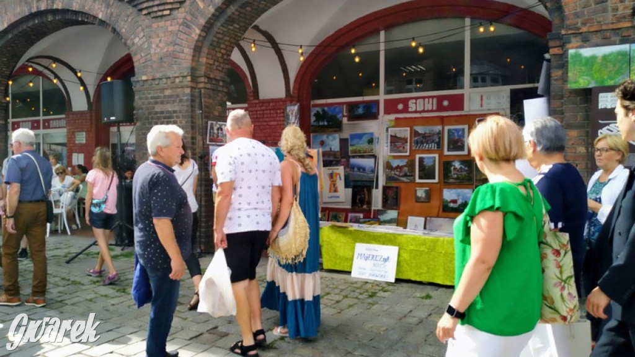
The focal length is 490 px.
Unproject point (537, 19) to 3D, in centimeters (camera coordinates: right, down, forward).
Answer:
(368, -265, 823)

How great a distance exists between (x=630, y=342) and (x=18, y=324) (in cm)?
497

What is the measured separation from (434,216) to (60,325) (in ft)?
21.4

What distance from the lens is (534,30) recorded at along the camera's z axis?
27.4ft

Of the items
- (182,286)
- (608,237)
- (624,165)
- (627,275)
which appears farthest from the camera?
(182,286)

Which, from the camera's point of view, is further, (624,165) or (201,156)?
(201,156)

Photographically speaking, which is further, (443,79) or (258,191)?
(443,79)

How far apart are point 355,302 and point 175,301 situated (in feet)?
7.90

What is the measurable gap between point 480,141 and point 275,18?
8.61 metres

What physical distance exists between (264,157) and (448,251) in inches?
122

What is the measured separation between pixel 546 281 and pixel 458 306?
467mm

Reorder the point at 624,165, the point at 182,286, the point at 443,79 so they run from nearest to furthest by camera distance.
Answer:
the point at 624,165 → the point at 182,286 → the point at 443,79

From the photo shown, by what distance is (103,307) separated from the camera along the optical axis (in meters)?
5.28

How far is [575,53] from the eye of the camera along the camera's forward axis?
5.19 m

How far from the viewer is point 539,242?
2.28 metres

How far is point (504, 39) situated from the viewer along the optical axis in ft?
28.7

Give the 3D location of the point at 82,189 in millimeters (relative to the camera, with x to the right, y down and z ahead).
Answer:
(-5638, 276, 11859)

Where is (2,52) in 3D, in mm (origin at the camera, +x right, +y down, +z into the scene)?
(-6781, -2700, 10617)

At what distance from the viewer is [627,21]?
4.99 meters

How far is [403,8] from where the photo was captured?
9.41 m

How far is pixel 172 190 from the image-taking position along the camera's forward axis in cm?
334

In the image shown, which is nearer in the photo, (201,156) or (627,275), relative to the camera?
(627,275)

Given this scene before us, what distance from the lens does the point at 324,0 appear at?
9688 mm
